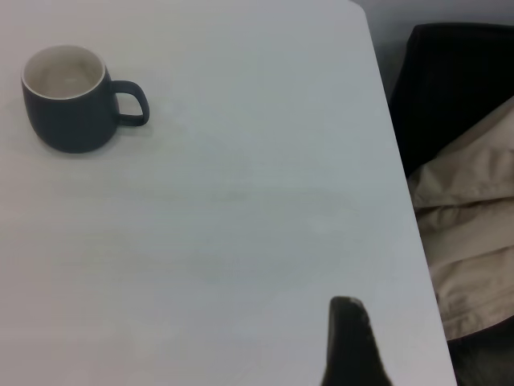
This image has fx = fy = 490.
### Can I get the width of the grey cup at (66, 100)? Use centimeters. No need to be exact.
Roughly 10 cm.

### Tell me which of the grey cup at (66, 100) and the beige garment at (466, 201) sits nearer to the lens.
The grey cup.

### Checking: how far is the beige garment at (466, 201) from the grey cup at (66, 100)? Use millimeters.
Roughly 509 mm.

